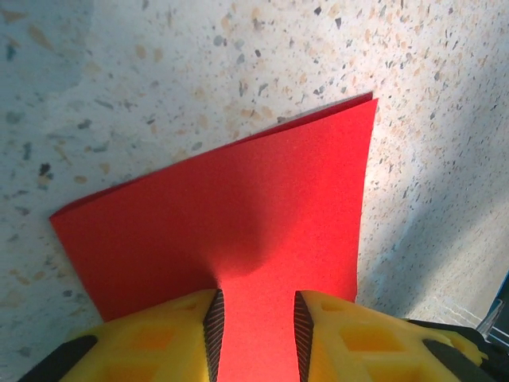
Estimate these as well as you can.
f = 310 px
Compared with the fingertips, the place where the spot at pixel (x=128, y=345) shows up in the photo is lower.
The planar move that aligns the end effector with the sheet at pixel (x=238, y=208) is 0.6 cm to the left and 3.0 cm up.
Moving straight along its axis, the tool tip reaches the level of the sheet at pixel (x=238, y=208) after 0.6 cm.
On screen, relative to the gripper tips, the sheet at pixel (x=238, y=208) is higher.
